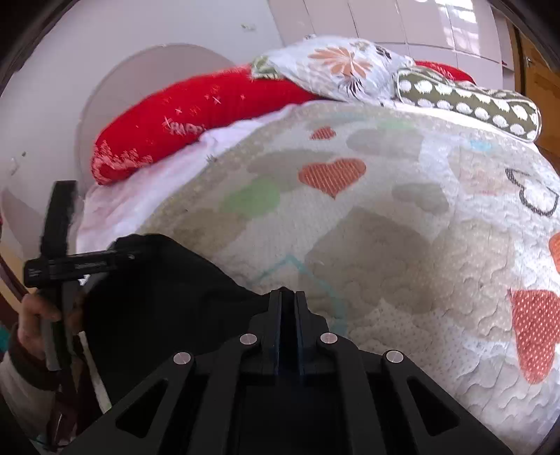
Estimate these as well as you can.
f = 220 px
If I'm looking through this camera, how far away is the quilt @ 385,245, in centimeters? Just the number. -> 17.5
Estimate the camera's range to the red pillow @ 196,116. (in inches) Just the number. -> 21.6
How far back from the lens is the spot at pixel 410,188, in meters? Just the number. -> 0.212
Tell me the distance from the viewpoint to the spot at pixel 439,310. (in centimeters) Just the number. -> 12.2
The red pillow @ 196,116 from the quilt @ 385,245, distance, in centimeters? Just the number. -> 65.6
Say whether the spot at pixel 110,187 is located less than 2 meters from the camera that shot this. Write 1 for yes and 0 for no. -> 1
